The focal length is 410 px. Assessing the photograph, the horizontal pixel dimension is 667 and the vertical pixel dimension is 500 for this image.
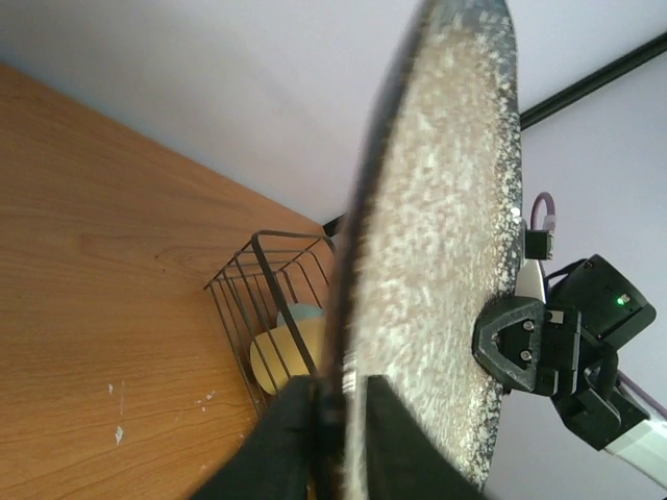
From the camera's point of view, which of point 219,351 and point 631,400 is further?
point 219,351

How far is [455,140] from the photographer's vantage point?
0.560 feet

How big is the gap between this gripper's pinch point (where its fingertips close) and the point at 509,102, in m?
0.188

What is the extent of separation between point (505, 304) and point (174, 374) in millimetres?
322

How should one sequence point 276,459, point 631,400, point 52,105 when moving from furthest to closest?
1. point 52,105
2. point 631,400
3. point 276,459

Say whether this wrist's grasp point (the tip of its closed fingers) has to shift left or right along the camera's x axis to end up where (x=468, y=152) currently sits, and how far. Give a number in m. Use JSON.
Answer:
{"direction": "right", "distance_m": 0.062}

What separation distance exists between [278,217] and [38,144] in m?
0.485

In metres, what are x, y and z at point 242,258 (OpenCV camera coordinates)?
(-0.136, 0.012, 0.634)

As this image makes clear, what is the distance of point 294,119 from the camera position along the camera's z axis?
2.175 feet

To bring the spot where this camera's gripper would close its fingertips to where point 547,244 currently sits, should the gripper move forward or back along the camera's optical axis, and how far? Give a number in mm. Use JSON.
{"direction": "forward", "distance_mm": 216}

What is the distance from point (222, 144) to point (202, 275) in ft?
0.773

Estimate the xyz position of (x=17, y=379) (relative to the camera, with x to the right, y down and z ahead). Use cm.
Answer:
(-22.3, 9.1, 28.7)

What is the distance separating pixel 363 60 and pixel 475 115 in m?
0.475

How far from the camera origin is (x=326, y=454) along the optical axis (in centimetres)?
7.4

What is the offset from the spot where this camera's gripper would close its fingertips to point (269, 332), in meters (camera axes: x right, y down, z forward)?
(-0.075, 0.063, 0.397)

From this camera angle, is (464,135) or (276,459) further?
(464,135)

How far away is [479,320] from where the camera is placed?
25.7cm

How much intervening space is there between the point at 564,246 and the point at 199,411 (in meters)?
0.790

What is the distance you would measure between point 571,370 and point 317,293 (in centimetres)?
57.6

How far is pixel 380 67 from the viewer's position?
62.8cm

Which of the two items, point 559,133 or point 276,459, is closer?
point 276,459

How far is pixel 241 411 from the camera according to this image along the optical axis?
47.2 centimetres

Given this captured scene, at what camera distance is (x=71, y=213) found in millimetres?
394

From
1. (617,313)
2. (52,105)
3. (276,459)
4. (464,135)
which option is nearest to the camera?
(276,459)

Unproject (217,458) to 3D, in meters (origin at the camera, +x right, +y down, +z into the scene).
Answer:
(-0.114, 0.210, 0.409)

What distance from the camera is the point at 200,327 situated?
0.481 m

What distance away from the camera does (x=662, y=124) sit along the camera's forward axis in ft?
2.631
